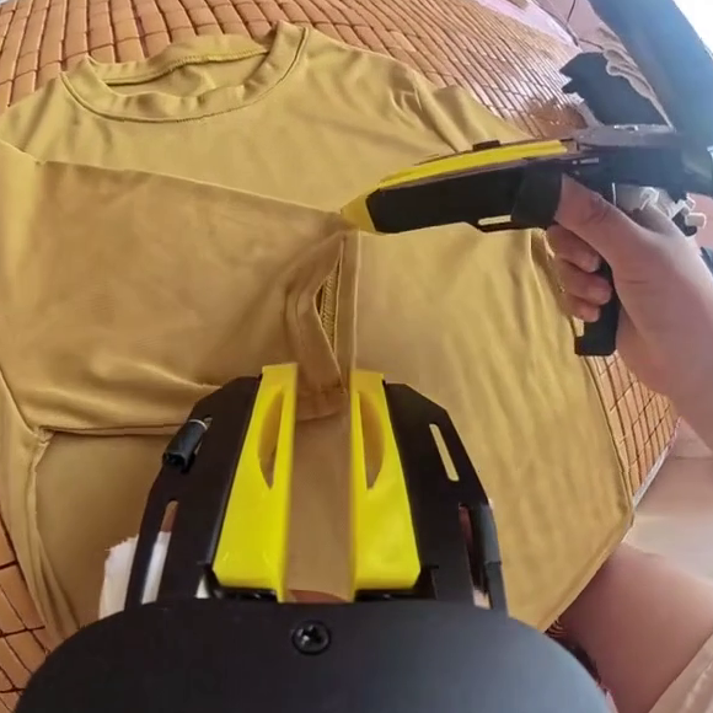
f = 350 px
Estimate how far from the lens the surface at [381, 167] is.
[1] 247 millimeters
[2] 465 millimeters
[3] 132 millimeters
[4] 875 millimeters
[1] 247 millimeters
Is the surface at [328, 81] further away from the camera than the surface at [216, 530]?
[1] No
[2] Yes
[2] Yes
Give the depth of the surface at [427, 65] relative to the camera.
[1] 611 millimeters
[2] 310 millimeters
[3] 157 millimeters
[2] 310 millimeters
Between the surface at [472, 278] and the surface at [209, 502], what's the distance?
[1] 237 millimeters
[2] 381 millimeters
[1] 237 millimeters
